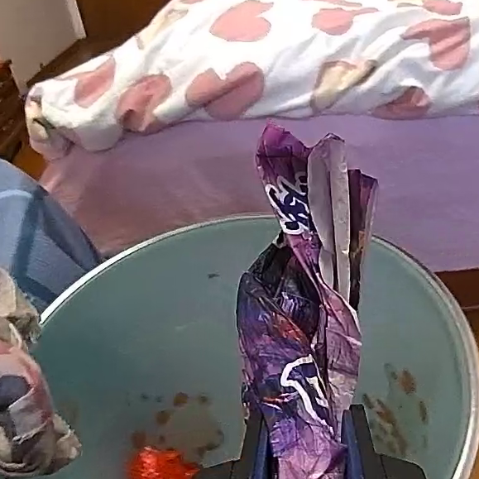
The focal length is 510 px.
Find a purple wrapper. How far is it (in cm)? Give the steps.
Pixel: (299, 294)
Edges: (243, 373), (357, 379)
Apparent size = sqrt((357 - 243)**2 + (379 - 373)**2) = 114 px
Real size ~ 2.9 cm
Distance = focal length * real size / apparent size = 510 * 2.9 / 114 = 13.0 cm
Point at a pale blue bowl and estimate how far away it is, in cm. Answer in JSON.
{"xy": [138, 356], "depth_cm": 30.2}
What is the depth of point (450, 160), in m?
0.724
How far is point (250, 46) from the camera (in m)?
0.666
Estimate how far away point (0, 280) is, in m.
0.166
